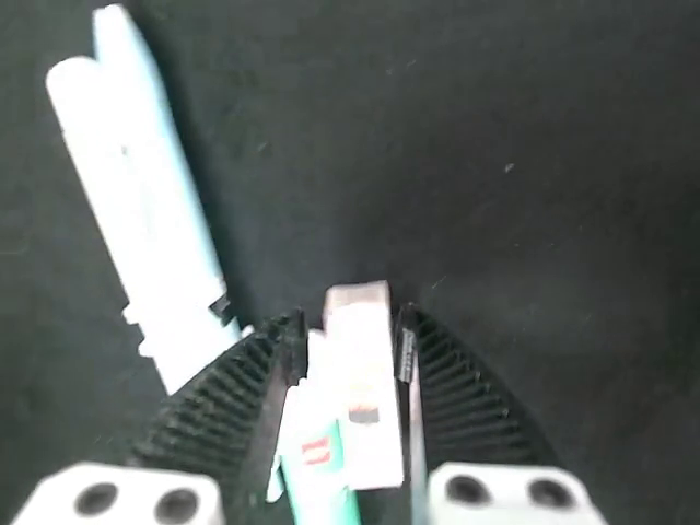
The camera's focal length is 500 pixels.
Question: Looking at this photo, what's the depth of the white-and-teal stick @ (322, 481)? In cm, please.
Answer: 15.1 centimeters

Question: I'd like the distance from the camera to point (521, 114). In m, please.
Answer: 0.126 meters

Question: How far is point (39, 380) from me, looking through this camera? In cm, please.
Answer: 16.5 centimeters

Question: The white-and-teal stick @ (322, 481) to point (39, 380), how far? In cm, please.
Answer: 9.9 centimeters

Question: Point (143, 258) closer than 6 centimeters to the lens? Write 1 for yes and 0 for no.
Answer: 0

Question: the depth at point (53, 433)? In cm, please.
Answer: 17.4 centimeters

